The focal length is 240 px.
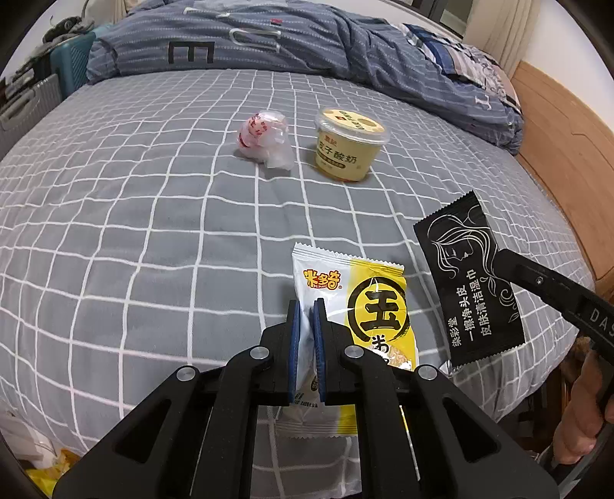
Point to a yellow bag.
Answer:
(42, 472)

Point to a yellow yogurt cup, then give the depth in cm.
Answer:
[347,146], 22.0 cm

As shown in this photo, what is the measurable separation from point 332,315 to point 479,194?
1.378 ft

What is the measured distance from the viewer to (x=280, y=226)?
0.204 meters

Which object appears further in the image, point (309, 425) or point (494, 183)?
point (494, 183)

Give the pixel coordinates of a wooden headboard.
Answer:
[568, 126]

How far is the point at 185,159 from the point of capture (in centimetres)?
22.7

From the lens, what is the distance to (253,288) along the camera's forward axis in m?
0.164

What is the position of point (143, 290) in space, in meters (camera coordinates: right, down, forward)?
(-0.114, 0.027, 0.138)

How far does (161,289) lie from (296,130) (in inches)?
11.17

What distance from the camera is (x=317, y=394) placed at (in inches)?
3.85

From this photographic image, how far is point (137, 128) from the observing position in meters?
0.255

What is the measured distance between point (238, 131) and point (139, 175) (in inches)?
5.82

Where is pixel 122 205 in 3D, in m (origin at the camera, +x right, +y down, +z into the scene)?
(-0.173, -0.045, 0.173)

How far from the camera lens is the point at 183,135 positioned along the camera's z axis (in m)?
0.257

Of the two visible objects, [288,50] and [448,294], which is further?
[288,50]

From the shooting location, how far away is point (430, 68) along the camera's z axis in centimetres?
56.0

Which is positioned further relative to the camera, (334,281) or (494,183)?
(494,183)

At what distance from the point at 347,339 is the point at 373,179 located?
0.761 feet

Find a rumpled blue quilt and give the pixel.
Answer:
[307, 42]

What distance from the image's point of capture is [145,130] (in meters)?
0.254
